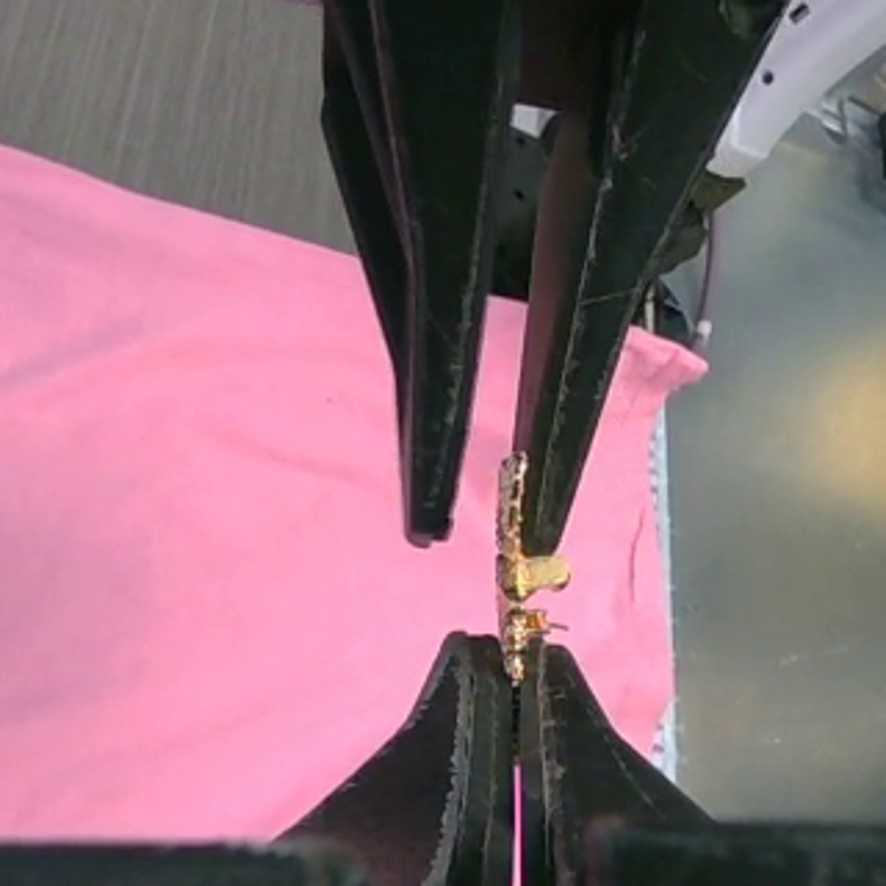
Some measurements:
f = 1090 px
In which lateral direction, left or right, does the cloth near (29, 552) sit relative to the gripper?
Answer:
left
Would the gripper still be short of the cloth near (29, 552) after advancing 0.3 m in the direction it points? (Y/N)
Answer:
N
